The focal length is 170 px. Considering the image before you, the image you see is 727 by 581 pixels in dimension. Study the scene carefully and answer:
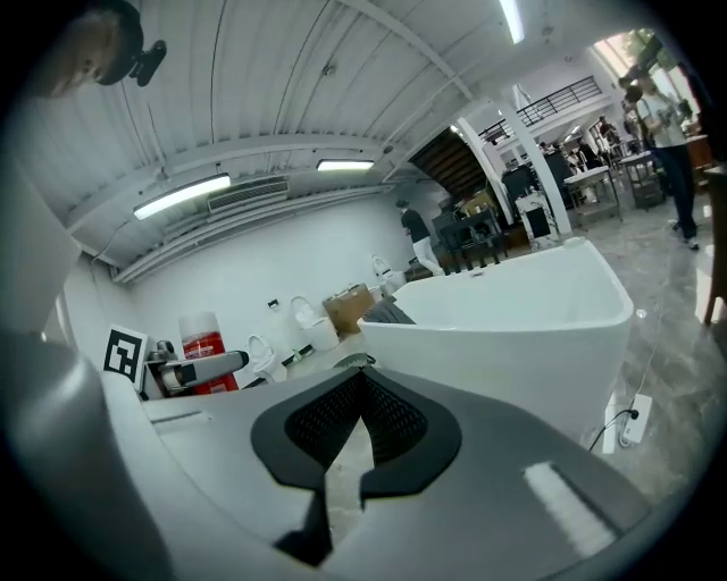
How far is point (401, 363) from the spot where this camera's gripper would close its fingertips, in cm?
108.5

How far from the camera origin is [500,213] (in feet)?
8.695

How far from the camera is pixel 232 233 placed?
247.1 centimetres

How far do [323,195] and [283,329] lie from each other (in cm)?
265.4

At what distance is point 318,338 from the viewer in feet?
8.280

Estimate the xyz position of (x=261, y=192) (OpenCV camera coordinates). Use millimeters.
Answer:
(-1567, -1411, 2205)

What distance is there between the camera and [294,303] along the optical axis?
2.759m

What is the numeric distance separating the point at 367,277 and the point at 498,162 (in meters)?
4.043

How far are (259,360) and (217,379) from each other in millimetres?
2578

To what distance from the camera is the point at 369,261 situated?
157.15 inches

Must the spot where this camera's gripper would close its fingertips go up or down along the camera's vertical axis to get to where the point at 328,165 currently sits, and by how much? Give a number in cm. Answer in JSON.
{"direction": "up", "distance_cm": 184.1}

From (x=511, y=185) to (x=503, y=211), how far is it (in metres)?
0.520

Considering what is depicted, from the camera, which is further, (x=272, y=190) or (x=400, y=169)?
(x=400, y=169)

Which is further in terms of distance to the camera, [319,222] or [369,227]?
[369,227]

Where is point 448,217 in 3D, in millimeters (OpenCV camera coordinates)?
(1778, -1424, 3280)

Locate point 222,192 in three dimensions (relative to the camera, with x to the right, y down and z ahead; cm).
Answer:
(-197.8, -128.2, 179.8)

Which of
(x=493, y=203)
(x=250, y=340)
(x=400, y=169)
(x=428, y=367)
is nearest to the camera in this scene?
(x=428, y=367)

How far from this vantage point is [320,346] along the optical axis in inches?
101.46

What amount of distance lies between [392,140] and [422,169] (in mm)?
1398

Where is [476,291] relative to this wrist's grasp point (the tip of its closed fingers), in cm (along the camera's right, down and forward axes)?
(80.1, -0.5, 97.7)

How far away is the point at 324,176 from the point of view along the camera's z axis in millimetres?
3017

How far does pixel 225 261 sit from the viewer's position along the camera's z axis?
2421mm

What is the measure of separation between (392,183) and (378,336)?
14.671 feet

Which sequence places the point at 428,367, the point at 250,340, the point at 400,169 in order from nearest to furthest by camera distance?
1. the point at 428,367
2. the point at 250,340
3. the point at 400,169

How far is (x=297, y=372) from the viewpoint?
2233 mm

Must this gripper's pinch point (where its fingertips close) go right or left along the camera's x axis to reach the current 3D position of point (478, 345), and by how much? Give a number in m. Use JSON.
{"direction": "right", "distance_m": 0.430}

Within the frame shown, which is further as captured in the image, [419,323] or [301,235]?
[301,235]
